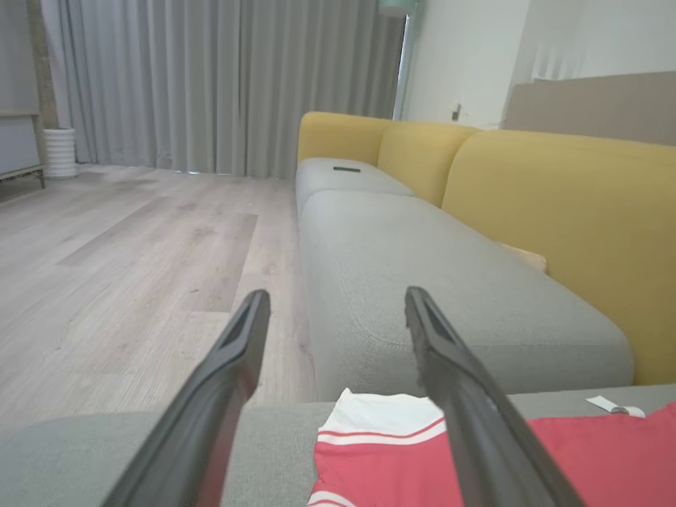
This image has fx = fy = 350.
i need the depth for the jersey near x=589, y=458
In m, please.
Answer: Estimated at 0.30 meters.
Please determine whether pixel x=63, y=336 is closer to the camera than pixel x=134, y=71.
Answer: yes
What's the depth of pixel x=229, y=262 in this frame? In m, please.
Answer: About 1.53 meters.
closest to cam between pixel x=139, y=159 and pixel x=7, y=216?
Answer: Pixel x=7, y=216 sits closer.
I'd like the distance from the camera to pixel x=615, y=422. In m, please.
Answer: Pixel x=615, y=422 sits about 0.35 meters away.
Estimate depth: pixel x=522, y=113. In m, please.
Answer: I'd estimate 1.57 meters.
